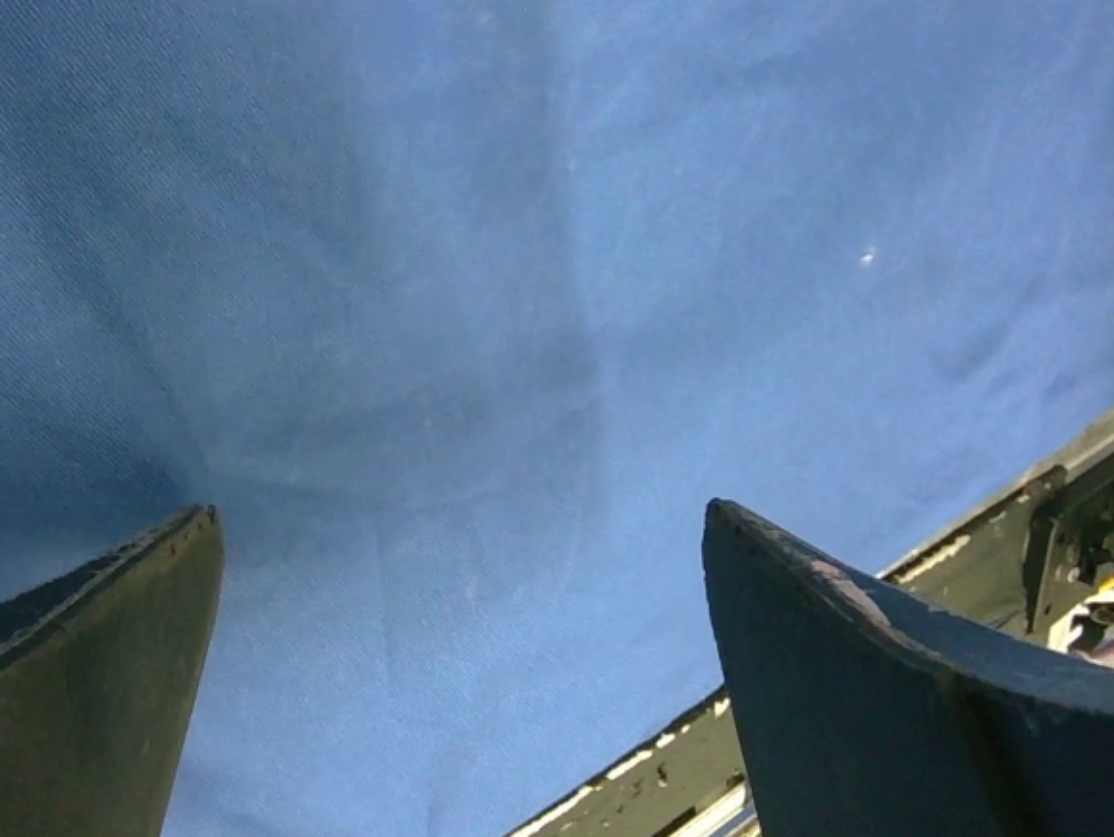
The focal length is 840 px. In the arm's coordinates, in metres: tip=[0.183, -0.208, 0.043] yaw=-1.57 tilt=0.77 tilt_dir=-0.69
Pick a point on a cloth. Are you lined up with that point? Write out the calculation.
Cloth: at (448, 257)
Spot straight below the gripper: (392, 476)
Offset right in the picture ~ 0.014 m
Offset up in the picture ~ 0.043 m
Picture right, in the arm's axes = (cos(yaw), sin(yaw)) = (cos(-1.57), sin(-1.57)) = (0.001, -1.000)
Picture up, in the arm's axes = (-sin(yaw), cos(yaw)) = (1.000, 0.001)
Move = offset right * picture right + offset up * picture up = 0.014 * (0.001, -1.000) + 0.043 * (1.000, 0.001) = (0.043, -0.014) m
Target = tip + move = (0.183, -0.208) + (0.043, -0.014) = (0.226, -0.222) m
Distance to move = sqrt(0.043**2 + (-0.014)**2) = 0.045 m
Lined up (within 0.02 m)? 0.045 >= 0.02, so no
